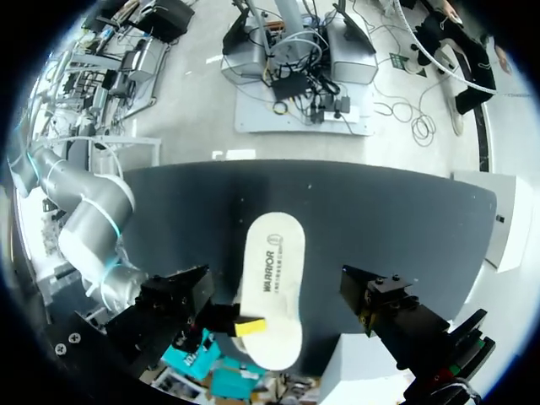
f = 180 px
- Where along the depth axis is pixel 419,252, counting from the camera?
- Approximately 25.6 cm
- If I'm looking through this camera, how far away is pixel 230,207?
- Approximately 33.7 cm
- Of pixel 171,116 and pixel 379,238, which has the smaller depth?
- Pixel 379,238
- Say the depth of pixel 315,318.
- Approximately 34.3 cm
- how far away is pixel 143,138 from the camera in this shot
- Approximately 105.9 cm
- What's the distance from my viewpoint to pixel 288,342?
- Approximately 19.3 cm
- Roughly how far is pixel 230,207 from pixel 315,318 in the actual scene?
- Approximately 30.9 cm
